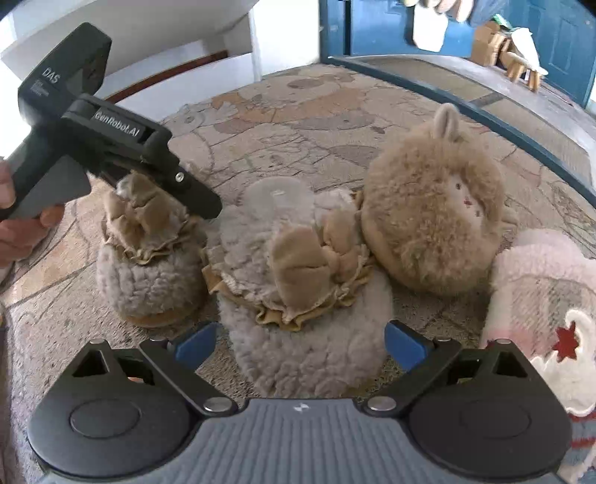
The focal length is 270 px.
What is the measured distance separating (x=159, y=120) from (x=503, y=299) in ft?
2.054

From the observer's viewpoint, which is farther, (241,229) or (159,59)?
(159,59)

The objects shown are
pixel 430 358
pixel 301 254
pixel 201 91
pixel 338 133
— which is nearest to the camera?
pixel 430 358

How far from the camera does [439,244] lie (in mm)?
156

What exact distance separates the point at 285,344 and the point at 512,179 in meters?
0.408

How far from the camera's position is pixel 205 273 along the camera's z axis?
0.182m

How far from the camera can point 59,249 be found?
0.924 ft

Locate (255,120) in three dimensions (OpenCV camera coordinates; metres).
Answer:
(-0.076, -0.233, 0.430)

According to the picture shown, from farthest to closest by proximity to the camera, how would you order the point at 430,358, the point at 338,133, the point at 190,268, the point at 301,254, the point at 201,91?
the point at 201,91 → the point at 338,133 → the point at 190,268 → the point at 301,254 → the point at 430,358

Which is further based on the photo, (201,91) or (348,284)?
(201,91)

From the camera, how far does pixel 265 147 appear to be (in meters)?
0.372

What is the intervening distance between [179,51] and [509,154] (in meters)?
0.757

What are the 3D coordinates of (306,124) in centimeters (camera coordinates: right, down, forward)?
(1.0, -21.4, 41.1)

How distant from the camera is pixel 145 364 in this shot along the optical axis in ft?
0.236

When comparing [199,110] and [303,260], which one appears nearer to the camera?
[303,260]

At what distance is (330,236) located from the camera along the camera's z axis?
0.161 m

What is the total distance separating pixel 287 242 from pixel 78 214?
1.239 feet

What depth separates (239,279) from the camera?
0.560 ft

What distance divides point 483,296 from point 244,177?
11.71 inches

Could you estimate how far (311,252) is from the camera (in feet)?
0.486

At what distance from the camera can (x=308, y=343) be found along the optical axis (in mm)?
159

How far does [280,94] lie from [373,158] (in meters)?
0.292

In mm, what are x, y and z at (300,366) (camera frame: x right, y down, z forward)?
(0, 62, 152)
